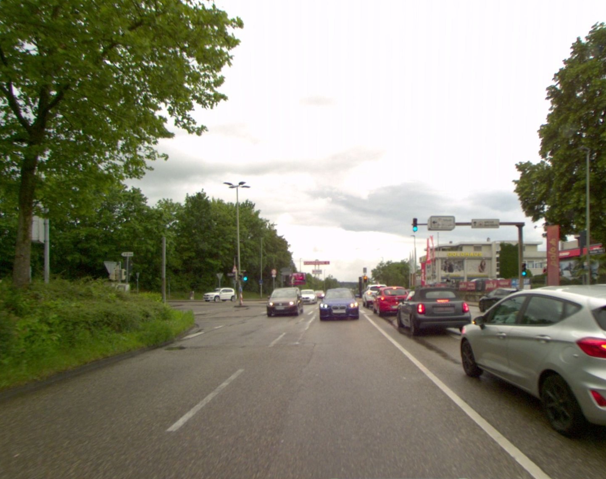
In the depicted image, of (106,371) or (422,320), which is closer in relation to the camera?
(106,371)

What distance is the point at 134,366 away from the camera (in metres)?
9.23

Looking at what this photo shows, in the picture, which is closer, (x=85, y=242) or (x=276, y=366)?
(x=276, y=366)

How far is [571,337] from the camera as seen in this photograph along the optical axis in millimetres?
3397

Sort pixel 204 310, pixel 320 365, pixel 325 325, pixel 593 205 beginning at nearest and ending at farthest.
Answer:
1. pixel 320 365
2. pixel 325 325
3. pixel 593 205
4. pixel 204 310

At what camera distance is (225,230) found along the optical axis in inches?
2420

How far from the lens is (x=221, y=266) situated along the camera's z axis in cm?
5835

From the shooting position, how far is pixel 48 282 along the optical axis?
1128cm

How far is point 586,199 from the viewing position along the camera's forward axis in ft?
73.7

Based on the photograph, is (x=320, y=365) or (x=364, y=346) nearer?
(x=320, y=365)

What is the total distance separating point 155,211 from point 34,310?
4093cm

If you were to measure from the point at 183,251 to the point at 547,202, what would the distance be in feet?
148

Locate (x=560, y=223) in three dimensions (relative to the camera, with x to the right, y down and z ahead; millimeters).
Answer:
(19047, -1118, 27031)

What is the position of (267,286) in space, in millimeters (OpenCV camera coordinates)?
(-6808, 9802, 78154)

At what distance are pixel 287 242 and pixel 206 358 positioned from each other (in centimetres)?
6942

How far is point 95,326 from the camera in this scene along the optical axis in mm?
9523

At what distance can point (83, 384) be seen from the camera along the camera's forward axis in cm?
727

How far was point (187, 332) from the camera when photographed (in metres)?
14.1

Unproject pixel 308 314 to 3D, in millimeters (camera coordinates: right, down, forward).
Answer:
(399, 4486, 22289)

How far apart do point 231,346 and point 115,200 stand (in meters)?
39.5

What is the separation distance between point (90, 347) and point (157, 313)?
481 centimetres

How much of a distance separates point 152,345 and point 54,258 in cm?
3724

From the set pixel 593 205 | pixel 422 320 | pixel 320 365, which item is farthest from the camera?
pixel 593 205
